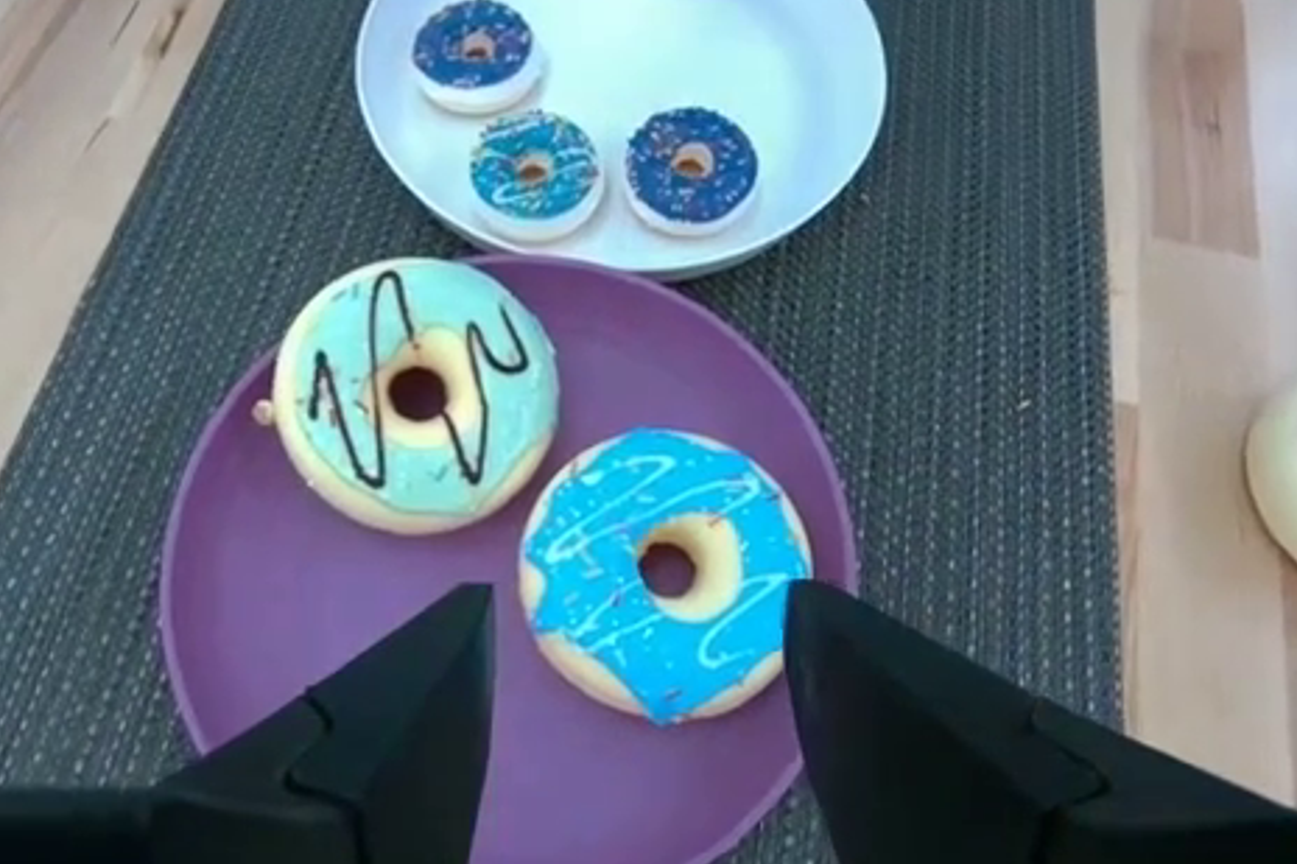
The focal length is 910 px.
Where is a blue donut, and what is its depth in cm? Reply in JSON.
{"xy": [661, 476], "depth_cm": 25.7}
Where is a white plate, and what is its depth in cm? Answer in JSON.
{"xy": [742, 37], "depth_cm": 36.7}
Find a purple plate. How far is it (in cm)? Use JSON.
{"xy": [624, 798], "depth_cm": 24.7}
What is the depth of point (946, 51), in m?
0.370
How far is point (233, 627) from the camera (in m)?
0.259
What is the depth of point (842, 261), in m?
0.328
